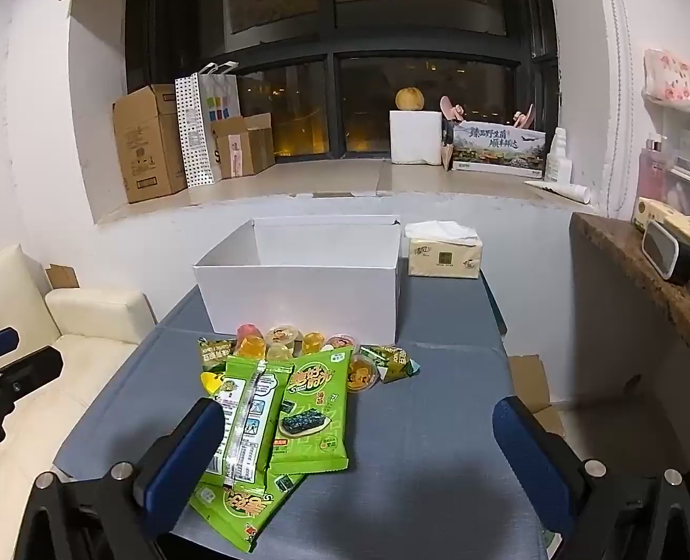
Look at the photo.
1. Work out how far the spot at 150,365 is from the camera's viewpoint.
approx. 423 mm
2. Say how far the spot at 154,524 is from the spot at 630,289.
approx. 1049 mm
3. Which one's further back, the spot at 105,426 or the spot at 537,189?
the spot at 537,189
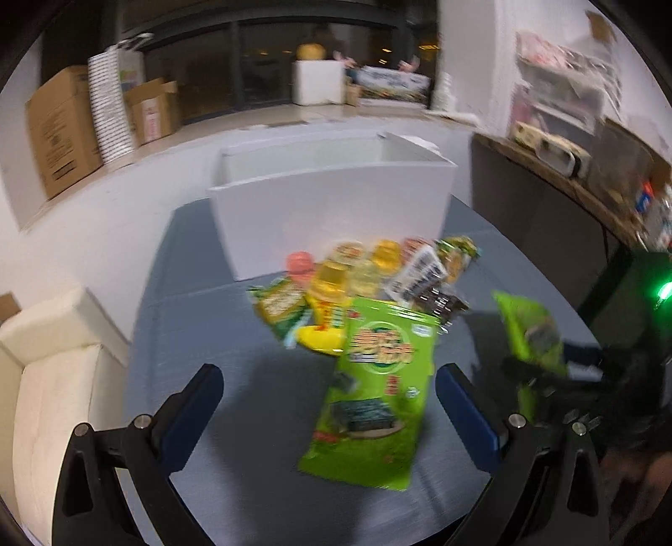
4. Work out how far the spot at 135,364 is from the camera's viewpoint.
approx. 214 mm
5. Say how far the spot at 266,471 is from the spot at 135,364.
approx. 183 mm
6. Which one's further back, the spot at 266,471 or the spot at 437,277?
the spot at 437,277
